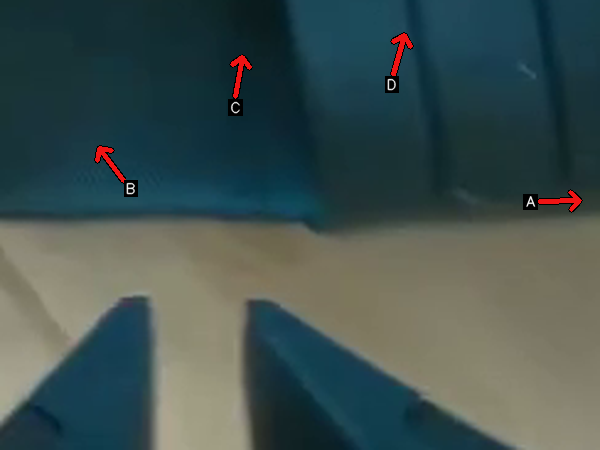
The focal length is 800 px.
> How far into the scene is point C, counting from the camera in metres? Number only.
0.212
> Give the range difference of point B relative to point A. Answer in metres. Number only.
0.034
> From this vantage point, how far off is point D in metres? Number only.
0.163
